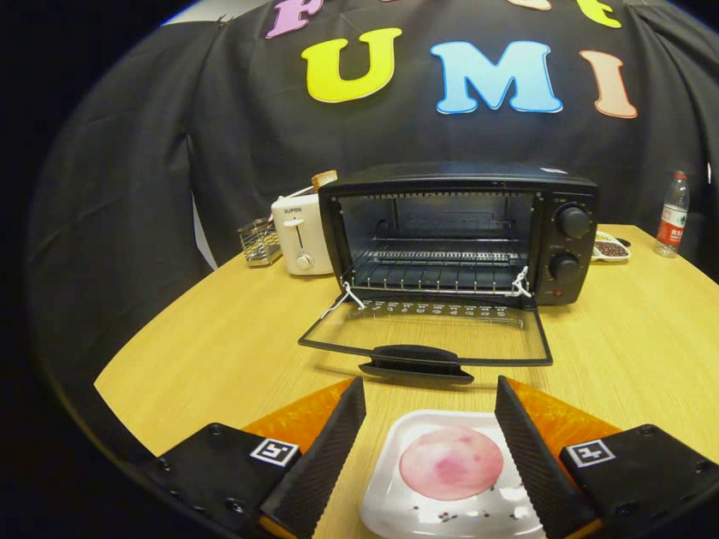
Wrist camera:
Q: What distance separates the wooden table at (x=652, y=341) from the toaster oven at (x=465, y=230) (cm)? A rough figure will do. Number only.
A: 39
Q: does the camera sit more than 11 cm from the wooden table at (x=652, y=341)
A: Yep
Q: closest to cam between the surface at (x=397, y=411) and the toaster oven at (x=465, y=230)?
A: surface at (x=397, y=411)
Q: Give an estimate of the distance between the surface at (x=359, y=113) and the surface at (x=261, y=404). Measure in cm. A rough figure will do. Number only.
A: 78
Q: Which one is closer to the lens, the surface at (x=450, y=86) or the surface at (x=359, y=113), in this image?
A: surface at (x=450, y=86)
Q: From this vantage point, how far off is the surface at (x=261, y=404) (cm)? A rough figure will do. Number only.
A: 24
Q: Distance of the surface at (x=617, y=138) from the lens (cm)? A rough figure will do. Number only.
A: 43
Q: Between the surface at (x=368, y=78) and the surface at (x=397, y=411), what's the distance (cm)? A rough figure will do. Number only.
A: 86
